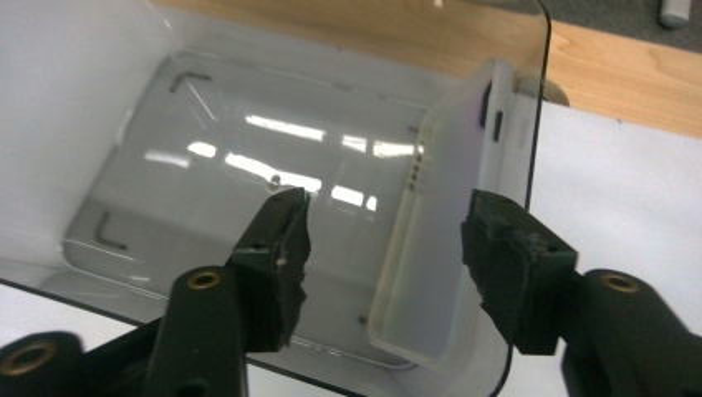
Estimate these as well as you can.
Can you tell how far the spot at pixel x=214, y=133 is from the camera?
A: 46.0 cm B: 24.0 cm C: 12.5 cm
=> B
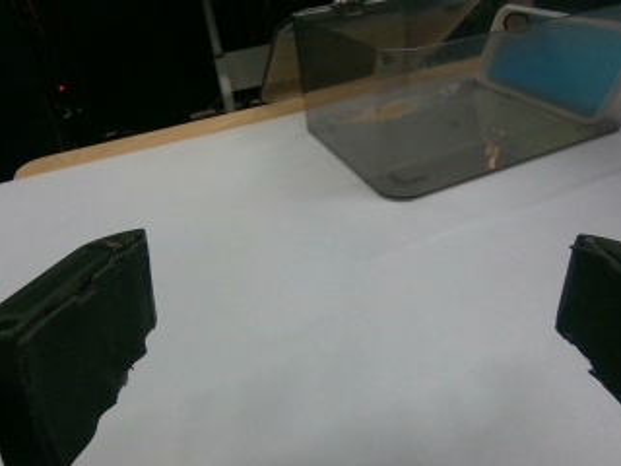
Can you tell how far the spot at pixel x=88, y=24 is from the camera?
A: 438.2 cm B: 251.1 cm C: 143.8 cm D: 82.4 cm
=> C
